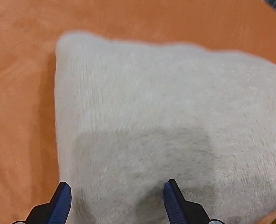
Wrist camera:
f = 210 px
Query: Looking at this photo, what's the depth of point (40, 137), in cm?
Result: Its depth is about 21.4 centimeters.
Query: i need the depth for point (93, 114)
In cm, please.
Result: I'd say 16.4 centimeters.
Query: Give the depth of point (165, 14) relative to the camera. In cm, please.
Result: Somewhere near 44.9 centimeters.
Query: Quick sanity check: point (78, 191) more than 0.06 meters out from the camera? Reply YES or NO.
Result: YES
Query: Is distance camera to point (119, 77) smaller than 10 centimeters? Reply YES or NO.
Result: NO
